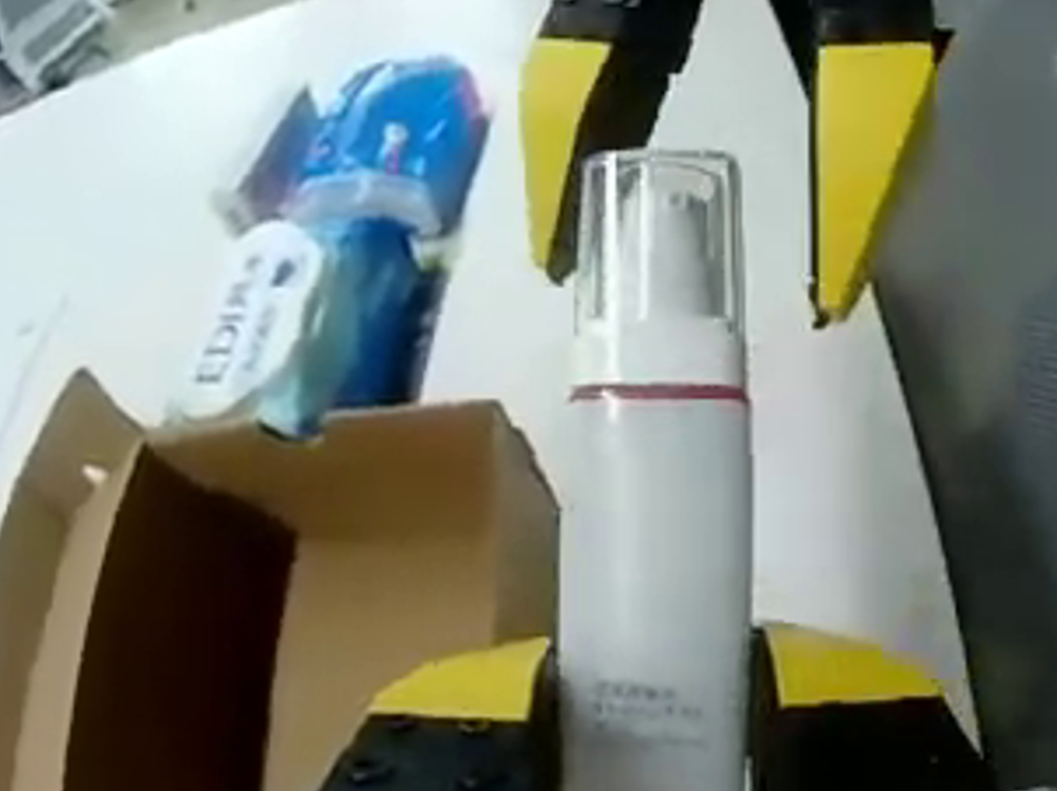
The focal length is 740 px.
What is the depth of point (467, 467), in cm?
24.8
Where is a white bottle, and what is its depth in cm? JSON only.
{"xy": [652, 621], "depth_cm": 9.9}
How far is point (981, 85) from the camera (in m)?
0.29
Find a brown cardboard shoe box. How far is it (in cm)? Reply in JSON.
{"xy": [201, 589], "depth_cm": 24.6}
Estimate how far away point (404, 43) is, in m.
0.60
